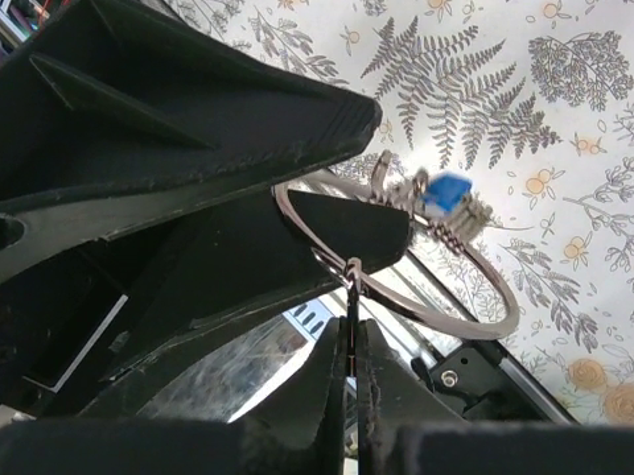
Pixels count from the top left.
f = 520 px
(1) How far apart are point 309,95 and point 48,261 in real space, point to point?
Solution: 84 millimetres
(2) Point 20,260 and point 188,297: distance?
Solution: 54 millimetres
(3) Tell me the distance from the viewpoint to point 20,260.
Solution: 110 millimetres
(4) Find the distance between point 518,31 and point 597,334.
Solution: 239 millimetres
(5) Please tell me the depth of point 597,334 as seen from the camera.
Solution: 389 millimetres
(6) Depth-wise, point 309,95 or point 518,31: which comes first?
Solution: Point 309,95
